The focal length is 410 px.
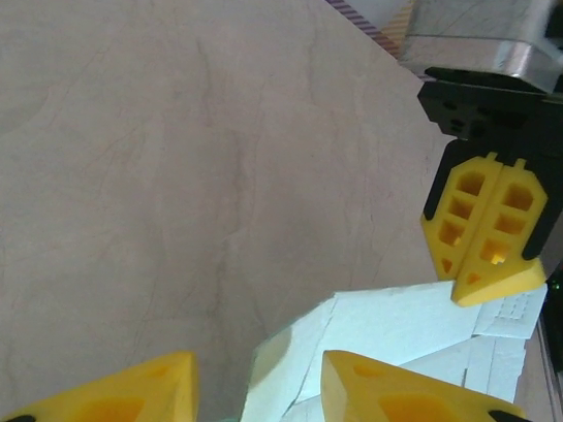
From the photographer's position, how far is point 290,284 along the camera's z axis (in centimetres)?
29.2

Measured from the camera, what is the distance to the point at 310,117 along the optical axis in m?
0.400

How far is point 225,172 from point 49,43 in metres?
0.150

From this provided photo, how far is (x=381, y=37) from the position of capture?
0.635 meters

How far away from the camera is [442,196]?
18.7cm

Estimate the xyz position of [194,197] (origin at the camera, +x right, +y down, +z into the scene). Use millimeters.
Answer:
(-60, -9, 279)

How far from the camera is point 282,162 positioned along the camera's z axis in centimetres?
34.7

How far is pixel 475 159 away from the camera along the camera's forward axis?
17.9 centimetres

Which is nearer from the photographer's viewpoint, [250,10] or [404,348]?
[404,348]

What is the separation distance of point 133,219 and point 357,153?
249 mm

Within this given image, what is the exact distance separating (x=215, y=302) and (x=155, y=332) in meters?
0.043

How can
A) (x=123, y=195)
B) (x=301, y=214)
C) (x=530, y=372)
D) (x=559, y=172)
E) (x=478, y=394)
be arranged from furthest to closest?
(x=530, y=372) → (x=301, y=214) → (x=123, y=195) → (x=559, y=172) → (x=478, y=394)

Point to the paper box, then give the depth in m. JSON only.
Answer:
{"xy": [397, 321], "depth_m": 0.154}

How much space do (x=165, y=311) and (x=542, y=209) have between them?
191 mm

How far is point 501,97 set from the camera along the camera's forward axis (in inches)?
6.92

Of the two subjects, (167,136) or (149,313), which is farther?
(167,136)

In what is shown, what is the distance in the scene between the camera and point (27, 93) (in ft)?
0.795

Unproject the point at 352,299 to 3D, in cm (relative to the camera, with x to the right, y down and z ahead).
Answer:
(2.2, 2.8, 12.7)
